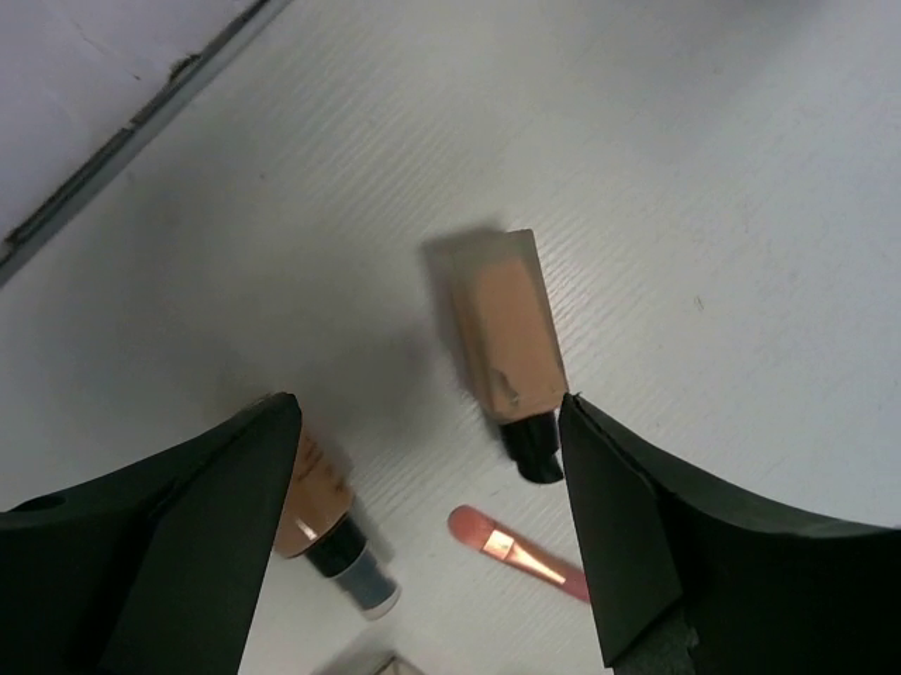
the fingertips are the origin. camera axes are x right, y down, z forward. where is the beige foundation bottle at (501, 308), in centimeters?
(2.5, -3.0, 5.1)
